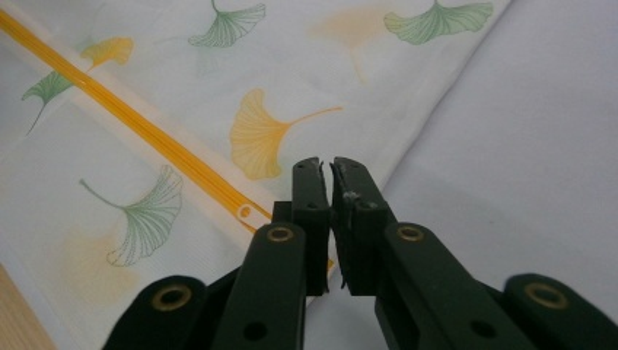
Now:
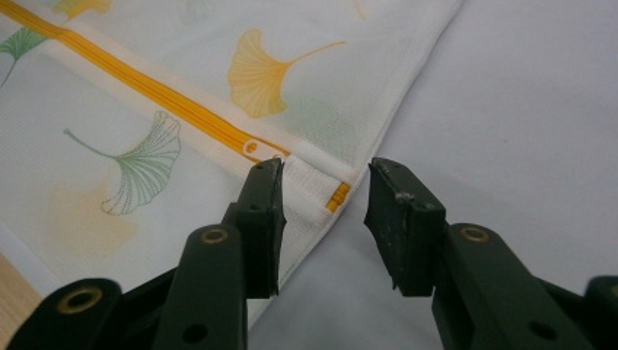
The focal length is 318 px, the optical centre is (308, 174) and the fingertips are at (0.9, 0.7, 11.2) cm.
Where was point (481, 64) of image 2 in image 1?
[475, 138]
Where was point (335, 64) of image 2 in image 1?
[332, 130]
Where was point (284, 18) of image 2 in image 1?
[287, 77]
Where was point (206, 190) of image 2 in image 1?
[201, 249]
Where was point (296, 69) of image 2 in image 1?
[294, 131]
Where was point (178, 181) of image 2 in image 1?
[177, 238]
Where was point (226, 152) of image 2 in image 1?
[223, 213]
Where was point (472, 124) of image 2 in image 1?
[461, 202]
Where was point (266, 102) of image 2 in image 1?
[263, 165]
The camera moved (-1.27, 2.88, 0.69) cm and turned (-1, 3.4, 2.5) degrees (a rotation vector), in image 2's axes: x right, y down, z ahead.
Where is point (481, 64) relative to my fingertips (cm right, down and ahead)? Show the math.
Same point in image 1: (475, 138)
Lens distortion: small
With the camera's turn undone = (475, 138) rotated by (1, -3.4, -2.5) degrees = (450, 127)
Shift in y = 127 − 64 = 63 px
Pixels from centre = 127 − 174 = -47 px
Depth = (focal length × move down − pixels from centre × move ahead) ÷ shift = (318 × 2.88 − (-47) × 0.69) ÷ 63 = (915.84 − (-32.43)) ÷ 63 = 948.27 ÷ 63 = 15.1 cm
Right of the camera = (x − centre x) × depth ÷ focal length = (481 − 308) × 15.1 ÷ 318 = 8.2 cm
Down from the camera = (y − centre y) × depth ÷ focal length = (64 − 174) × 15.1 ÷ 318 = -5.2 cm
From the fingertips = (right, down, depth) − fingertips = (8.2, -5.2, 15.1) − (0.9, 0.7, 11.2) = (7.3, -5.9, 3.9) cm
Between the fingers? no
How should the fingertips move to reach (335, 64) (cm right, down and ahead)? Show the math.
Same point in image 1: (332, 130)
Lens distortion: small
With the camera's turn undone = (332, 130) rotated by (1, -3.4, -2.5) degrees = (311, 124)
Shift in y = 124 − 64 = 60 px
Pixels from centre = 124 − 174 = -50 px
Depth = (focal length × move down − pixels from centre × move ahead) ÷ shift = (318 × 2.88 − (-50) × 0.69) ÷ 60 = (915.84 − (-34.5)) ÷ 60 = 950.34 ÷ 60 = 15.8 cm
Right of the camera = (x − centre x) × depth ÷ focal length = (335 − 308) × 15.8 ÷ 318 = 1.3 cm
Down from the camera = (y − centre y) × depth ÷ focal length = (64 − 174) × 15.8 ÷ 318 = -5.5 cm
From the fingertips = (right, down, depth) − fingertips = (1.3, -5.5, 15.8) − (0.9, 0.7, 11.2) = (0.4, -6.2, 4.6) cm
Between the fingers? no
